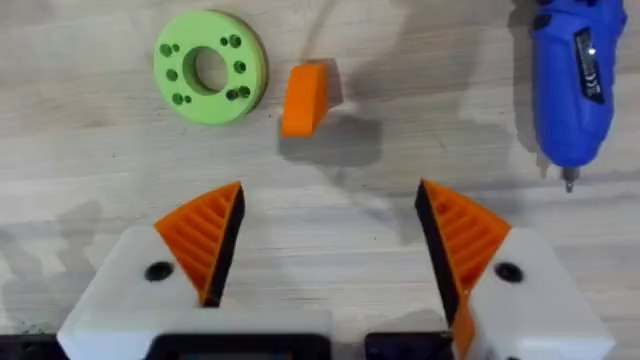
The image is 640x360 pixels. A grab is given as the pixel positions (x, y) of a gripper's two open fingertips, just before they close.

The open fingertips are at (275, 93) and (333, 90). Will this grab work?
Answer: Yes

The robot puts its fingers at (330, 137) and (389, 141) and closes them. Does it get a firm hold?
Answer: No

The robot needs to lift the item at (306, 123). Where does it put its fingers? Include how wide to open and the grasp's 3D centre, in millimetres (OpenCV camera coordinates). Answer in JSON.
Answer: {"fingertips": [[274, 95], [334, 96]], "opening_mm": 41, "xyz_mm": [-14, -53, 250]}

